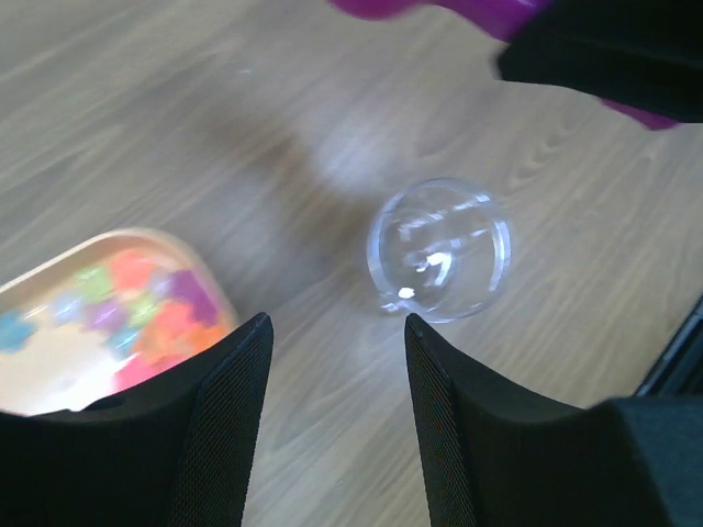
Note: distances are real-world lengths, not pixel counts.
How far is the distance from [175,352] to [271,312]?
0.061 m

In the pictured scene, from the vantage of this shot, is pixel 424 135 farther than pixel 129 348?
Yes

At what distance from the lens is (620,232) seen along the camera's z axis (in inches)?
13.94

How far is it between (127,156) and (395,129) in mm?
179

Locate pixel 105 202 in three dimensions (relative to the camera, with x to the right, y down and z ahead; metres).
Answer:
(-0.149, -0.040, 0.256)

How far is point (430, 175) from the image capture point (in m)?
0.315

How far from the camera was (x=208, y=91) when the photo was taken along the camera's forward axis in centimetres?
27.9

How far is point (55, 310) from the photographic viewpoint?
237 mm

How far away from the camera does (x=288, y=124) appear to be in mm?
291

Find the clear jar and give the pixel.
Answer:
(441, 247)

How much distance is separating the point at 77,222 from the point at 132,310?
2.44 inches

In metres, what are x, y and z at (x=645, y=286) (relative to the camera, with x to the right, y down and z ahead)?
(0.243, 0.014, 0.355)

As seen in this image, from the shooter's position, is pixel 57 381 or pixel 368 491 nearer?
pixel 57 381

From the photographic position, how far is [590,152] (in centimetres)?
35.5

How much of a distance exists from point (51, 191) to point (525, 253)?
1.052 ft

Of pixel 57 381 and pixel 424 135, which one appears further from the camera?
pixel 424 135

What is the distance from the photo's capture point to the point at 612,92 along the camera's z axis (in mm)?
153

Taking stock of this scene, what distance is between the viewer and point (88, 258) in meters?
0.236
